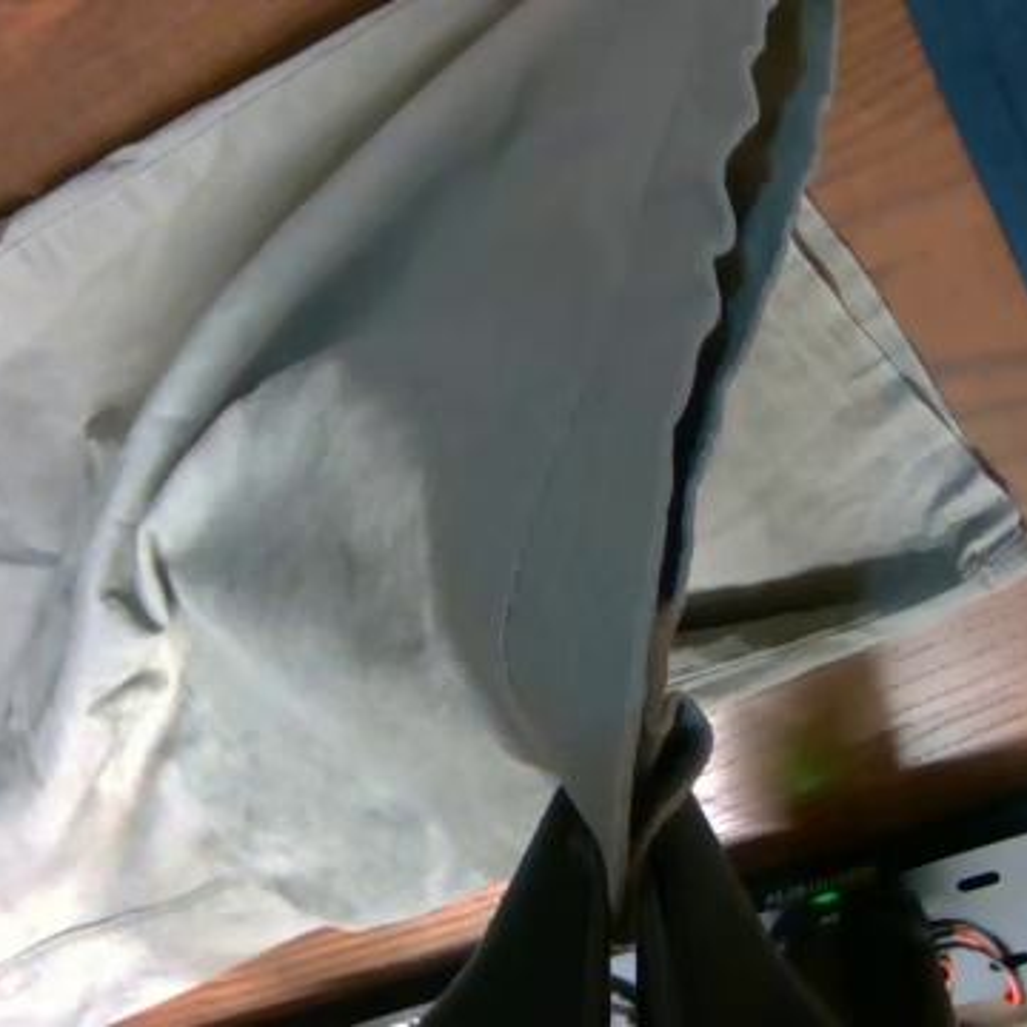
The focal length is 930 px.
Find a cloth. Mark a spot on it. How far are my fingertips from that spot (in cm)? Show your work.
Where the fingertips would meet: pixel (614, 849), depth ≈ 9.5 cm
Cloth: pixel (198, 486), depth ≈ 33.5 cm
Forward = object depth - fingertip depth = 33.5 - 9.5 = 24.0 cm
Right of the fingertips ≈ -15.1 cm
Down from the fingertips ≈ -4.3 cm
Straight-line distance = sqrt(forward^2 + right^2 + down^2) = sqrt(24.0^2 + (-15.1)^2 + (-4.3)^2) = 28.7 cm
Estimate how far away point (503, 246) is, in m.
0.30
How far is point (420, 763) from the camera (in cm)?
35.0
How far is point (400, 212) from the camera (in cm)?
30.0
